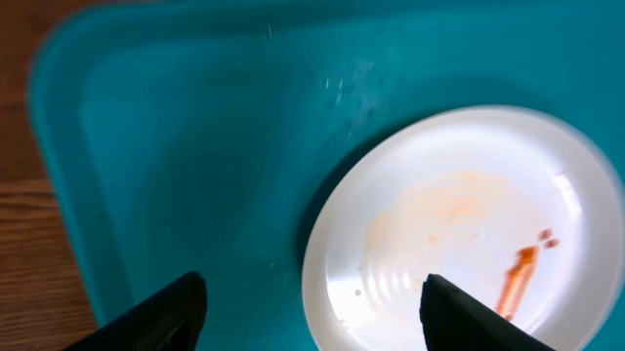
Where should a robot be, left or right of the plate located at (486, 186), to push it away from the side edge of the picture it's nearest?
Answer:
Right
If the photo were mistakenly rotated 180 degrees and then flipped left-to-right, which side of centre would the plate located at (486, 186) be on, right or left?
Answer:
Right
